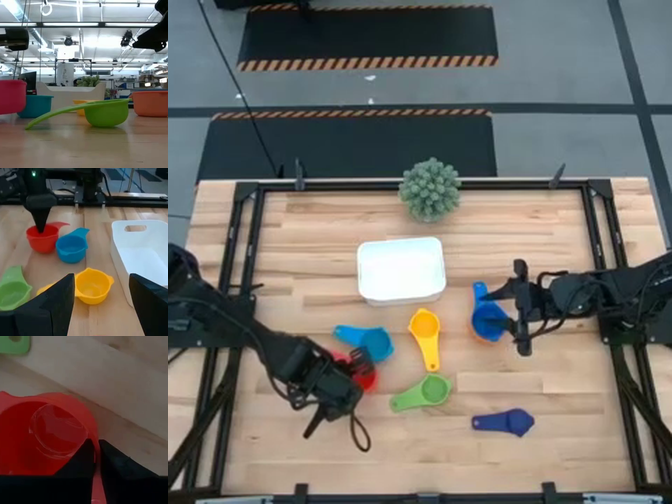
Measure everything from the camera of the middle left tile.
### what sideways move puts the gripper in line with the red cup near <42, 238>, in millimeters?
left by 122

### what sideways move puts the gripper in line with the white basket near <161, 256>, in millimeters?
right by 174

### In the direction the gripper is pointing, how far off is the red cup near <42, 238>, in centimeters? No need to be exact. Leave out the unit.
25

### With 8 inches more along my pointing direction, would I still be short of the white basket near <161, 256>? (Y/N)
Y

